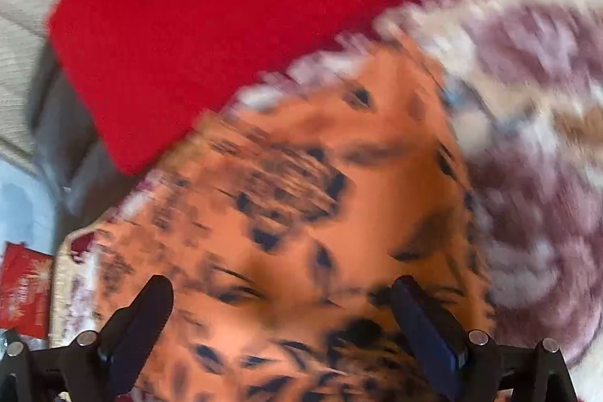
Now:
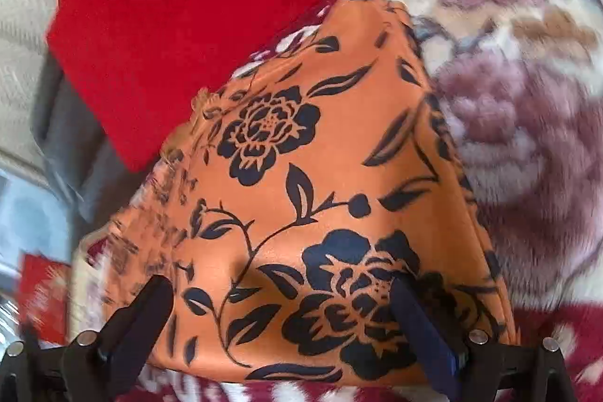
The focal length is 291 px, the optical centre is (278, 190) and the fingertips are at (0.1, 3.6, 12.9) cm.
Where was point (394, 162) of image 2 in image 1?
[423, 262]
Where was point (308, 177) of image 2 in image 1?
[332, 258]
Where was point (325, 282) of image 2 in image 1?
[339, 363]
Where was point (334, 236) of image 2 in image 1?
[352, 323]
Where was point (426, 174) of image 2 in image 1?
[453, 285]
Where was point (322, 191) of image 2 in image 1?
[345, 275]
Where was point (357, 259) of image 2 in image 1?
[372, 346]
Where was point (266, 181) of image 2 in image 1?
[287, 252]
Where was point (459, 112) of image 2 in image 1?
[489, 205]
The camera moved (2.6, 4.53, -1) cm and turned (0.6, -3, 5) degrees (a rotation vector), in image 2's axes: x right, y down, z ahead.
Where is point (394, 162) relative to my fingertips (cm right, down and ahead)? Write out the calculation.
In image 1: (423, 262)
Lens distortion: too large to triangulate
Depth ≈ 12.5 cm
Right of the camera ≈ 5.3 cm
Down from the camera ≈ -1.3 cm
Offset = (right, down, depth) - fingertips = (5.3, -1.3, 12.5) - (0.1, 3.6, 12.9) = (5.2, -4.9, -0.4) cm
Between the fingers? no
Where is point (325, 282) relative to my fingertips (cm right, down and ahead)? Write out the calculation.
In image 1: (339, 363)
Lens distortion: too large to triangulate
Depth ≈ 13.2 cm
Right of the camera ≈ 2.3 cm
Down from the camera ≈ 4.4 cm
Offset = (right, down, depth) - fingertips = (2.3, 4.4, 13.2) - (0.1, 3.6, 12.9) = (2.2, 0.8, 0.3) cm
Between the fingers? maybe
